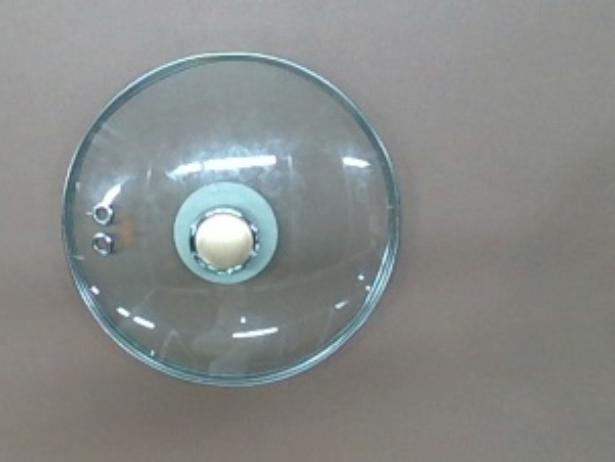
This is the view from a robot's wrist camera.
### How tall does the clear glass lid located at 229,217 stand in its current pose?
3.9 centimeters.

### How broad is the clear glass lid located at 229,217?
23.6 centimeters.

